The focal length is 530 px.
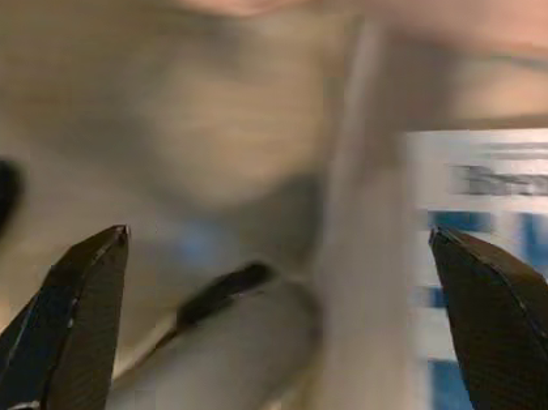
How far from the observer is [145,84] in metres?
0.855

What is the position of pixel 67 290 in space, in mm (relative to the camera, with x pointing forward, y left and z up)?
(80, 31, -13)

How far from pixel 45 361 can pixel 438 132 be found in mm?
224

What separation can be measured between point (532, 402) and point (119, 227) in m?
0.077

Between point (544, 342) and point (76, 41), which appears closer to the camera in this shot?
point (544, 342)

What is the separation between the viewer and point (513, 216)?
9.11 inches

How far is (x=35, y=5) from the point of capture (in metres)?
0.838

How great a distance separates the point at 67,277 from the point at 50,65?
86.4 centimetres

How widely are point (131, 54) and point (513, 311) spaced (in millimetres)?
857

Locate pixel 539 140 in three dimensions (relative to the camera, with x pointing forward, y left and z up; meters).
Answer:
(0.230, -0.111, 0.027)

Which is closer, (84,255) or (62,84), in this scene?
(84,255)

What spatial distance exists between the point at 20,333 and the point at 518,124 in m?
0.220

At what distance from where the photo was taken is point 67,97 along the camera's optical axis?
33.31 inches

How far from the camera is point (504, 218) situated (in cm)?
23.2

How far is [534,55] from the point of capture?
0.203 metres

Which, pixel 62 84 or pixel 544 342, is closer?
pixel 544 342

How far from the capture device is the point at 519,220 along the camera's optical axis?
23.0 centimetres

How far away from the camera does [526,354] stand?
81 mm

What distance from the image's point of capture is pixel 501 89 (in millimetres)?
237

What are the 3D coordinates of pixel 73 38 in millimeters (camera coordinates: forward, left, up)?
(846, 328, 273)

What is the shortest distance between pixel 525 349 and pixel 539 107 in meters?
0.178
